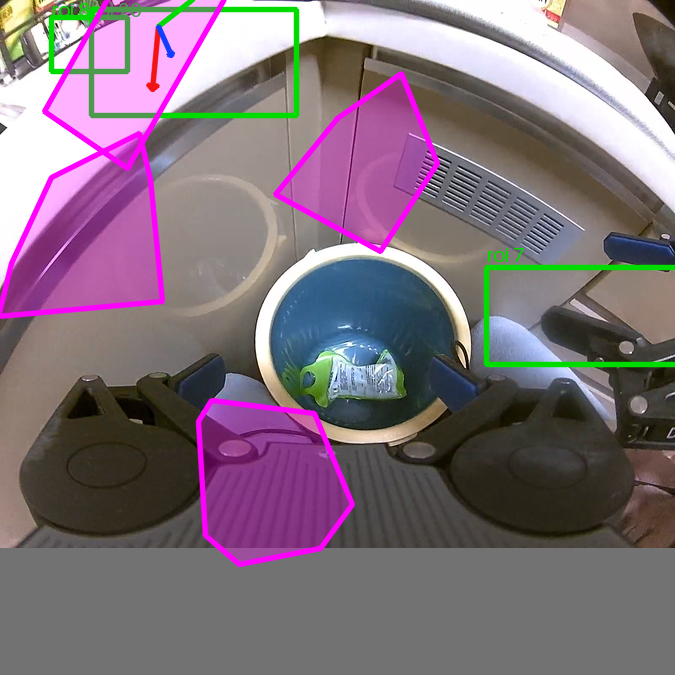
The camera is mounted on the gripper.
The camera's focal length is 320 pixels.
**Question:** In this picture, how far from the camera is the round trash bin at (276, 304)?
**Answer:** 0.418 meters

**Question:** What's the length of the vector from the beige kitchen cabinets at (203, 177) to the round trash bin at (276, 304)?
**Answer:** 0.227 meters

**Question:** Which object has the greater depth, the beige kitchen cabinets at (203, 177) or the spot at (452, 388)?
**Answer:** the beige kitchen cabinets at (203, 177)

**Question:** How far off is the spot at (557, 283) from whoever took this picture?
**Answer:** 0.339 meters

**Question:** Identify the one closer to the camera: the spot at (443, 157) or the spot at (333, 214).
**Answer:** the spot at (443, 157)

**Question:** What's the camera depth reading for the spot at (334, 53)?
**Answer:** 0.267 meters

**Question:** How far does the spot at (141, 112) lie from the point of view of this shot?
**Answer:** 0.132 meters

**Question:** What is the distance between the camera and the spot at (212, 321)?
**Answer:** 0.341 meters

